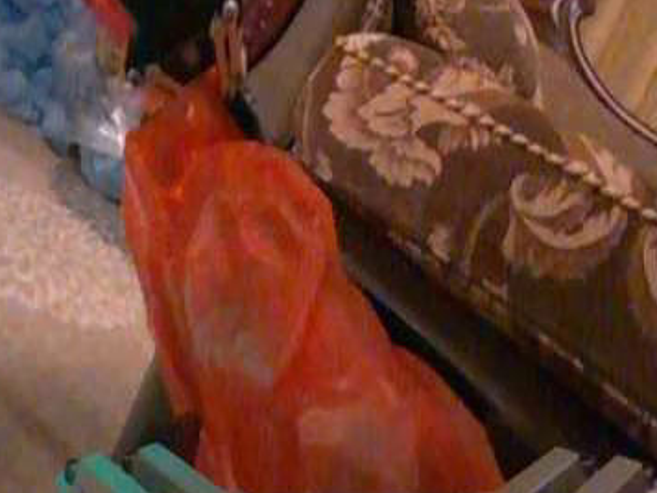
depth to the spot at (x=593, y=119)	162.7 centimeters.
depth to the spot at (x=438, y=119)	82.5 centimeters.
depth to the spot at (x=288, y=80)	98.1 centimeters.
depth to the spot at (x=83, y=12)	120.0 centimeters.
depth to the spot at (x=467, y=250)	78.5 centimeters.
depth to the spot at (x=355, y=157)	85.2 centimeters.
